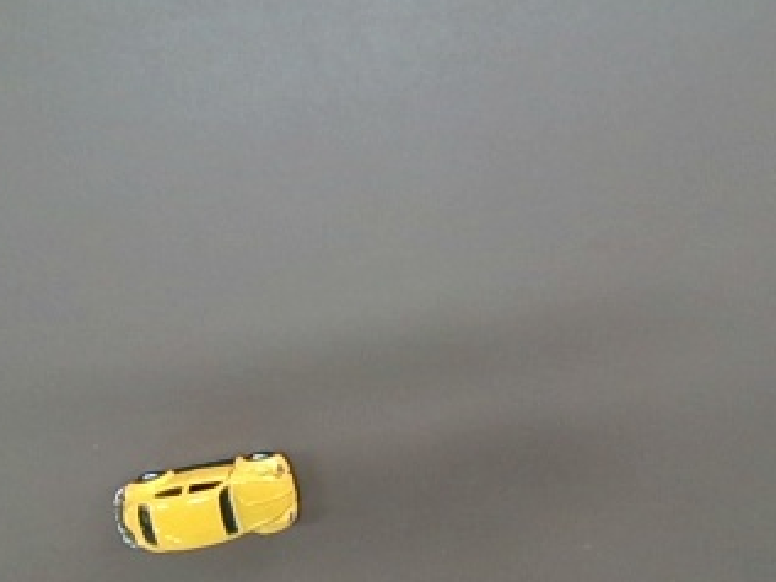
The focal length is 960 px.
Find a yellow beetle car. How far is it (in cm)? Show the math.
Position in the image: (205, 502)
Edge pixels: (120, 522), (298, 486)
Apparent span = sqrt((298 - 120)^2 + (522 - 486)^2) = 182 px
True span ≈ 11.0 cm
Depth = focal length * true span / apparent span = 960 * 11.0 / 182 = 58.0 cm
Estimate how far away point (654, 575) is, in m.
0.602
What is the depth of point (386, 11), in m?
0.541
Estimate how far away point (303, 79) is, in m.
0.548
